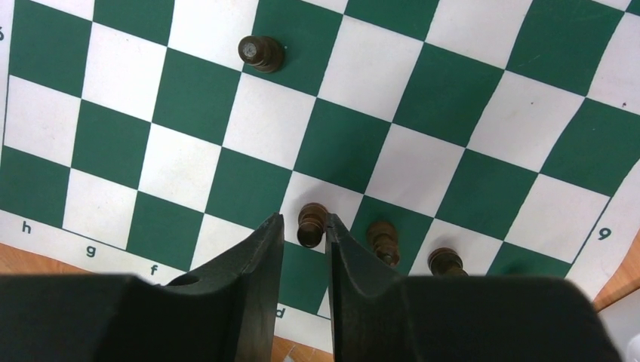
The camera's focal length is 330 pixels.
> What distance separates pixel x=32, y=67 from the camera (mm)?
Depth: 157 mm.
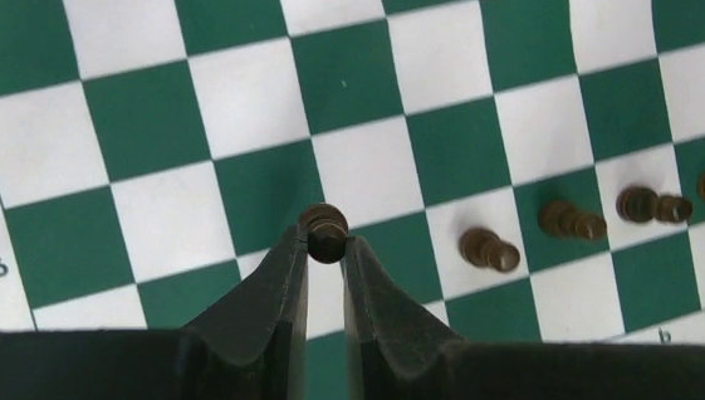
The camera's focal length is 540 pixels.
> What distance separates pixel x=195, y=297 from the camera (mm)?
Depth: 198 mm.
